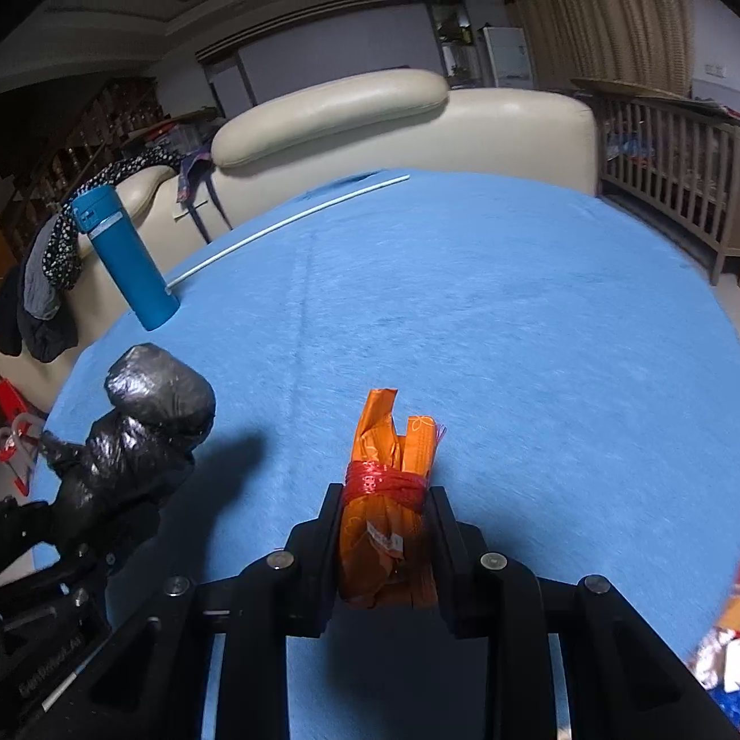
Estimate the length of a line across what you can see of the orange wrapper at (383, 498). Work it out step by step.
Actual span ≈ 2.5 cm
Edge pixels: (343, 497), (423, 499)
Span in pixels = √((423 − 343)² + (499 − 497)²) = 80 px
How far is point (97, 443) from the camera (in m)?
0.106
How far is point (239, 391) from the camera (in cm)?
26.2
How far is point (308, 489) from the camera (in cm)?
18.9
